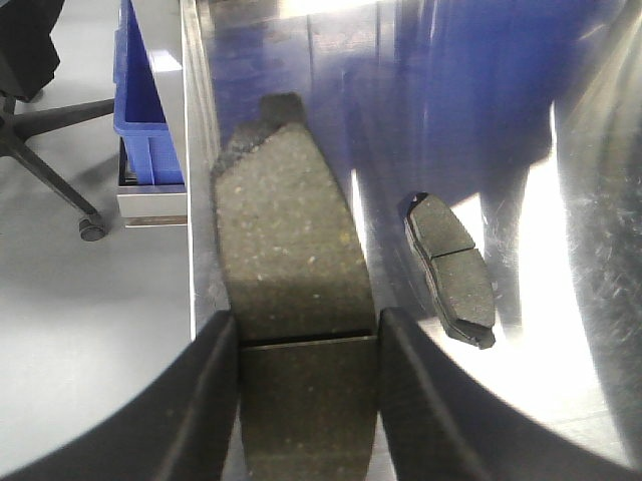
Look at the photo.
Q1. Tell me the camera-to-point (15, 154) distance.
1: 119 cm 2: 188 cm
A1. 1

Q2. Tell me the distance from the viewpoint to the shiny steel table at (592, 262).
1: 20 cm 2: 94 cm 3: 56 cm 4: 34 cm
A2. 4

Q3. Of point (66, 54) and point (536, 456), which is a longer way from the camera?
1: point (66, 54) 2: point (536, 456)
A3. 1

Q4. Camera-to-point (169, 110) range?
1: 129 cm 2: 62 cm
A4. 2

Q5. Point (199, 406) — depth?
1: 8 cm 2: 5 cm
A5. 1

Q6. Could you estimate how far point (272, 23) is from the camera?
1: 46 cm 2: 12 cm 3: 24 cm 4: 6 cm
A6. 1

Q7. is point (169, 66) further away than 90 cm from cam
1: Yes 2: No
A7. 2

